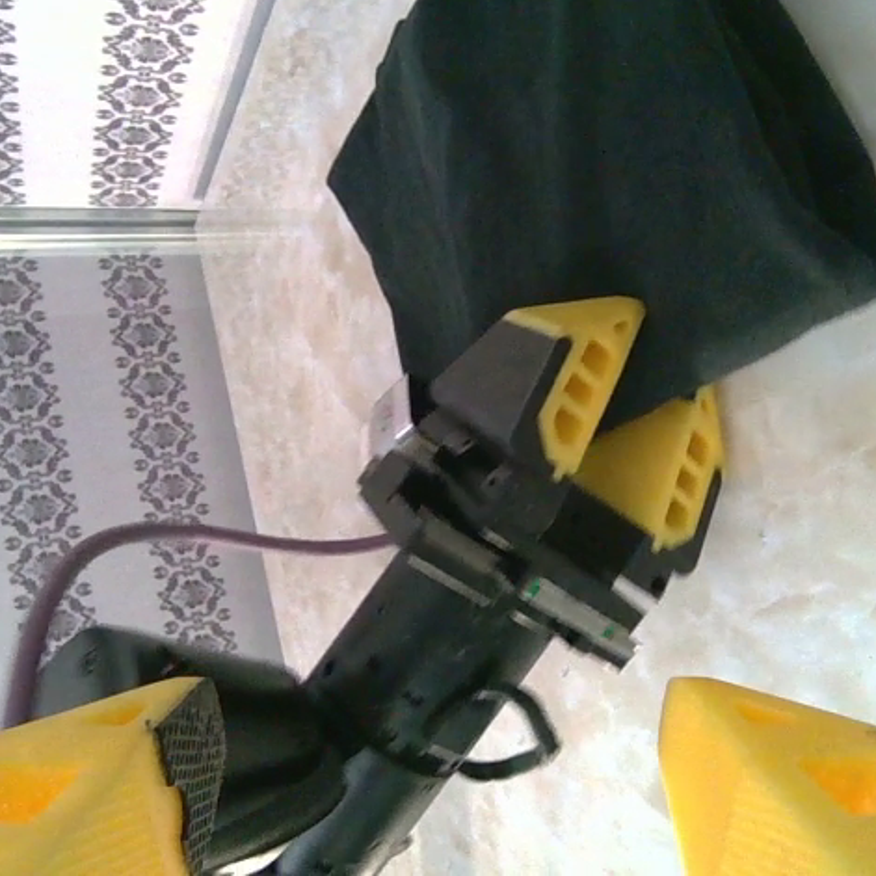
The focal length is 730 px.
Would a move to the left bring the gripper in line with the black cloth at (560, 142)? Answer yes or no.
no
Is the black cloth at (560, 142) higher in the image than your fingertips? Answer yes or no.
yes
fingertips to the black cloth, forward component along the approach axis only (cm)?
19.6
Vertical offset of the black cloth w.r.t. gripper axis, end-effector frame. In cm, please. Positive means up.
5.5
